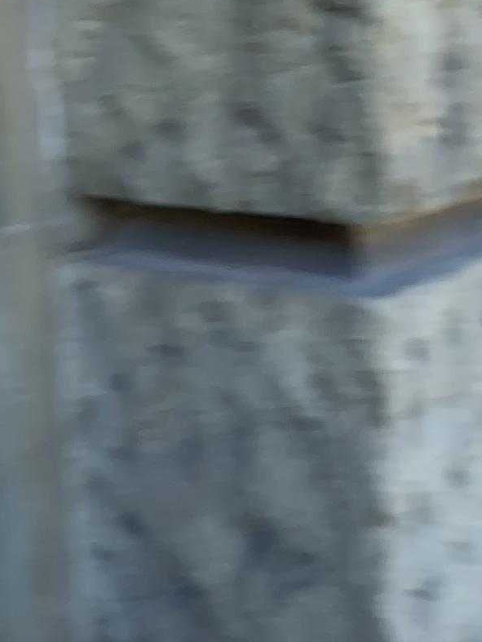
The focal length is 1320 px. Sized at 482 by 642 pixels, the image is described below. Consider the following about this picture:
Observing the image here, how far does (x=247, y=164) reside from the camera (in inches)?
44.1

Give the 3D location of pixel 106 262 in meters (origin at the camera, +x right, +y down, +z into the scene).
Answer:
(-0.13, -0.06, 1.29)

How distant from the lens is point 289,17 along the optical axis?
3.46ft

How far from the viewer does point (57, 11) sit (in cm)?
123

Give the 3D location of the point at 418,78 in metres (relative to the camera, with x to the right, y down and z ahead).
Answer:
(0.14, -0.20, 1.05)

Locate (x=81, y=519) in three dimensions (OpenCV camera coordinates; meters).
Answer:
(-0.16, 0.20, 1.36)

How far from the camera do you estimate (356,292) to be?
1101 mm

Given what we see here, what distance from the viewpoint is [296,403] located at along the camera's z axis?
3.77ft

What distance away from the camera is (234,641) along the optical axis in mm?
1284

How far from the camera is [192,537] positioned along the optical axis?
129 cm

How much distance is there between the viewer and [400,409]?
1.11 m

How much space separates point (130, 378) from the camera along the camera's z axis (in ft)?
4.22
